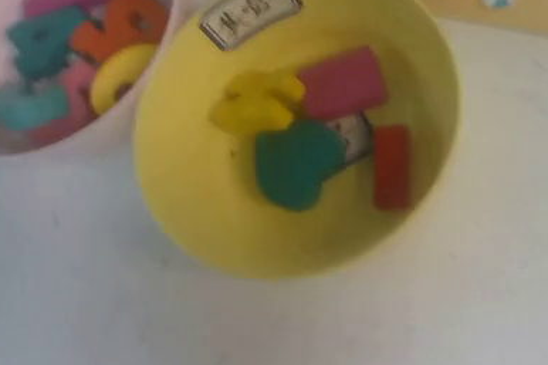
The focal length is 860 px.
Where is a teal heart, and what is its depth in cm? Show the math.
Position in the image: (296, 158)
Edges: (267, 196), (319, 124)
Span in pixels = sqrt((319 - 267)^2 + (196 - 124)^2) = 89 px
Actual span ≈ 3.5 cm
Distance = focal length * actual span / span in pixels = 860 * 3.5 / 89 = 33.8 cm
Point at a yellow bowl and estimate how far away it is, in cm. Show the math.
Position in the image: (195, 169)
Edges: (146, 199), (449, 50)
Span in pixels = sqrt((449 - 146)^2 + (199 - 50)^2) = 338 px
Actual span ≈ 12.3 cm
Distance = focal length * actual span / span in pixels = 860 * 12.3 / 338 = 31.3 cm
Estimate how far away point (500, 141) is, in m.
0.333
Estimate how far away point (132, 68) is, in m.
0.357
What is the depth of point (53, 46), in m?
0.382
